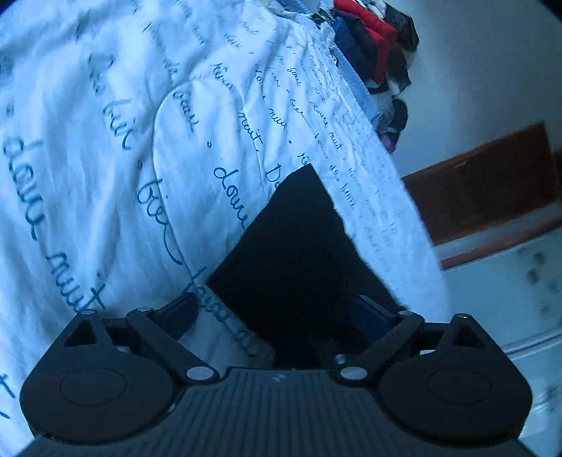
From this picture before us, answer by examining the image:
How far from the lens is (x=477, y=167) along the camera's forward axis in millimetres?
2039

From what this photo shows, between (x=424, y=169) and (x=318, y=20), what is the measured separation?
214.2 cm

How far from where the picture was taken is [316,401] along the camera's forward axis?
2.00 inches

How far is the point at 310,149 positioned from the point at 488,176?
107.61 inches

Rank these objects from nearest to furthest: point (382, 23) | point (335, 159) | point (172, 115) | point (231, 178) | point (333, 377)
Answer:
point (333, 377) < point (172, 115) < point (231, 178) < point (335, 159) < point (382, 23)

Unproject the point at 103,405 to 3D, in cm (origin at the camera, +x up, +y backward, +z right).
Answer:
(-3.8, -4.1, -4.0)

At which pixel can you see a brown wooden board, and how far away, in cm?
(492, 183), 200.6 cm

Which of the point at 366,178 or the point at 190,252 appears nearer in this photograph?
the point at 190,252

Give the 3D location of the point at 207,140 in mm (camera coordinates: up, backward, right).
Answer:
(77, -191, -56)

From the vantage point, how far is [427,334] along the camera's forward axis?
0.084 metres

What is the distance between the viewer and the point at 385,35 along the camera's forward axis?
1.311 metres

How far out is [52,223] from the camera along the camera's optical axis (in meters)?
0.091

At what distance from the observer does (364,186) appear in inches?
17.69

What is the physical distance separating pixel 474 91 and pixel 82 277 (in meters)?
2.937

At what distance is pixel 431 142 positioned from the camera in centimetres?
226.0

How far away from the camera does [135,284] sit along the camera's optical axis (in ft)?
0.404

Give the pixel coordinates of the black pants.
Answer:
[299,239]

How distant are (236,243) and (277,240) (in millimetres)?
38

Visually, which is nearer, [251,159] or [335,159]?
[251,159]
